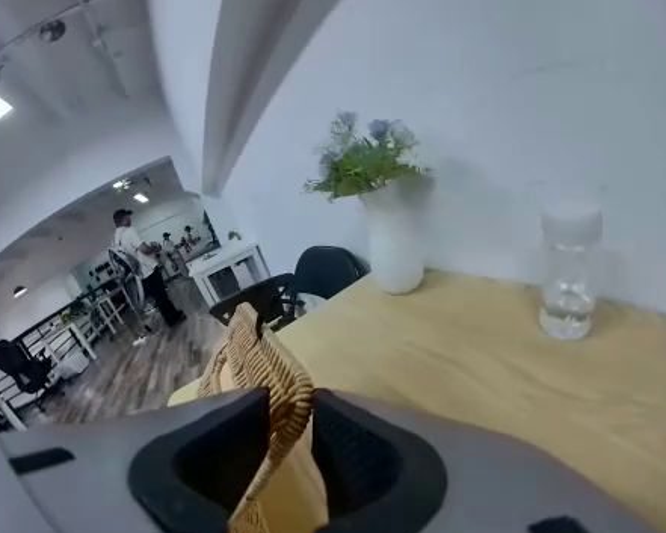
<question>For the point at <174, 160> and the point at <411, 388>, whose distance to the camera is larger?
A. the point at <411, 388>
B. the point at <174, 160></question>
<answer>B.</answer>
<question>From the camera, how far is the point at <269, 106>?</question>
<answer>2 ft</answer>
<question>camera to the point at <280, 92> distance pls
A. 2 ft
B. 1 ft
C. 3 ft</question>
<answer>A.</answer>
